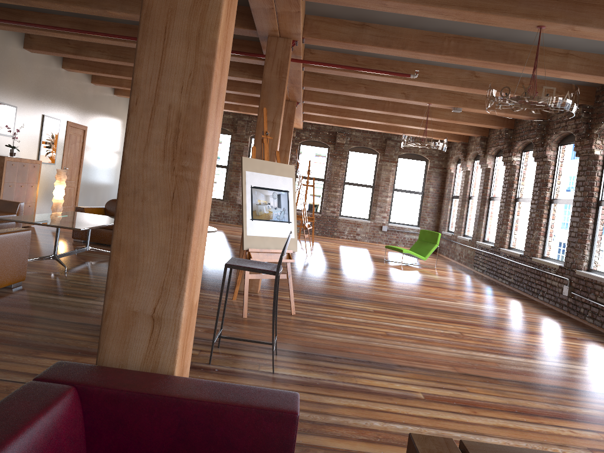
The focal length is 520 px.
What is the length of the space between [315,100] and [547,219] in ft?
16.1

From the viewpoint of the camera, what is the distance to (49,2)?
623 cm

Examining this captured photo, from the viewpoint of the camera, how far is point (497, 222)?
10940mm

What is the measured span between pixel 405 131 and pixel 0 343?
1143 centimetres

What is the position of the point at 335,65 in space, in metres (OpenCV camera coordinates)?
(0.45, -1.85, 7.05)

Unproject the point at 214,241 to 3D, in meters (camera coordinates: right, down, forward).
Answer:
(-1.83, 0.82, 10.99)

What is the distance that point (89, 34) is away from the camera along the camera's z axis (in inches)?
278

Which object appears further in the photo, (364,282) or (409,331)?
(364,282)

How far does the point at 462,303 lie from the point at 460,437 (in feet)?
15.5

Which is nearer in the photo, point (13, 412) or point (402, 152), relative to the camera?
point (13, 412)

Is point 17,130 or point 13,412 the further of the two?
point 17,130

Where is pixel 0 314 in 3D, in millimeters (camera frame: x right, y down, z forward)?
(-2411, 895, 4183)

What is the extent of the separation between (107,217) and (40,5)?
2846 millimetres

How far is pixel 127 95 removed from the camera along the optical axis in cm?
1356

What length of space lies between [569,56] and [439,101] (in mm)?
3037

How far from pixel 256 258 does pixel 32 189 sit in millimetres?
6025

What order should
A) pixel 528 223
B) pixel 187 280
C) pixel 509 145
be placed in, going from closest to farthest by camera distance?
pixel 187 280 < pixel 528 223 < pixel 509 145

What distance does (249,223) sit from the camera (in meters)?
5.25

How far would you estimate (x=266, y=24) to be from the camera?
5812 mm

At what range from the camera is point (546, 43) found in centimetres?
613

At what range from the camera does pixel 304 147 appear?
15671 mm

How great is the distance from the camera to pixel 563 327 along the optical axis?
265 inches

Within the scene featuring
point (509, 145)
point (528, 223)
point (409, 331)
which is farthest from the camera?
point (509, 145)
